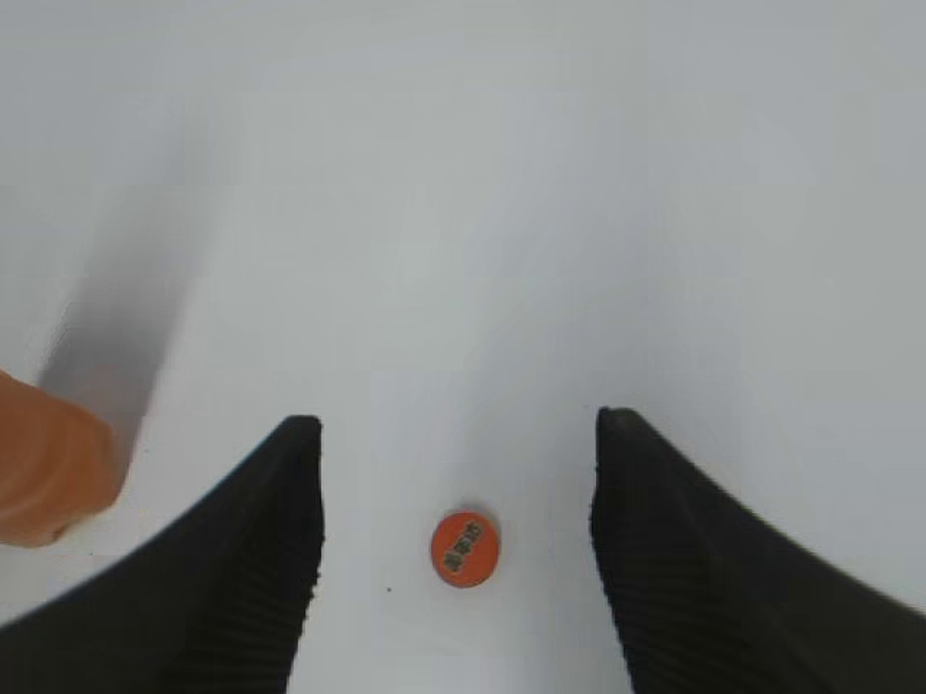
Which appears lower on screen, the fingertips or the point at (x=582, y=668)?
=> The point at (x=582, y=668) is lower in the picture.
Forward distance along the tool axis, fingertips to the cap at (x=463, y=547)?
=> Around 126 mm forward.
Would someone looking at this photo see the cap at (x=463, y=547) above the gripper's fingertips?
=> No.
